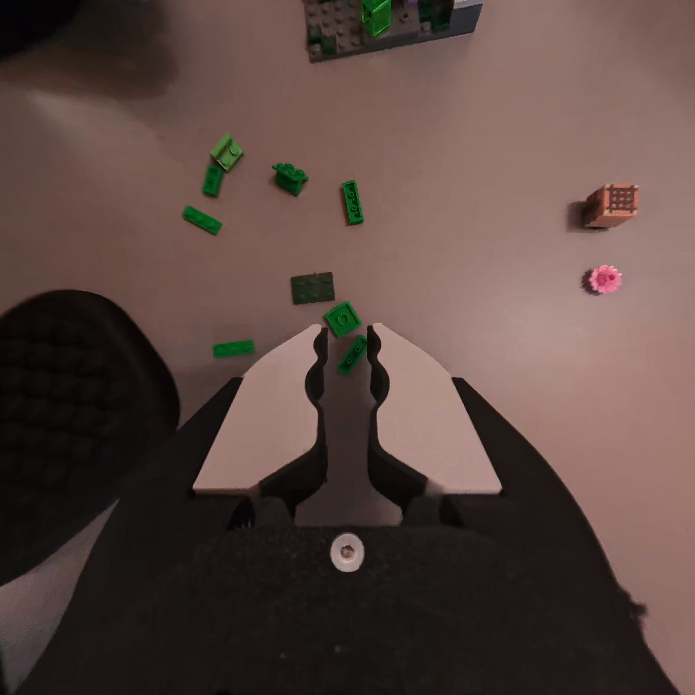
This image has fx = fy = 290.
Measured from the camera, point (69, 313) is 16.8 cm away.
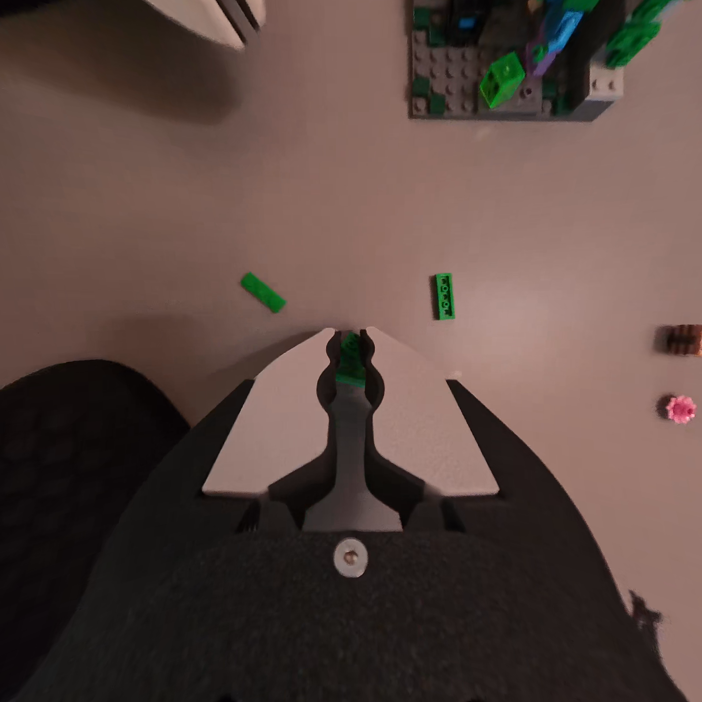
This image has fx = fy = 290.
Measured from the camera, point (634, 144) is 15.7 cm away.
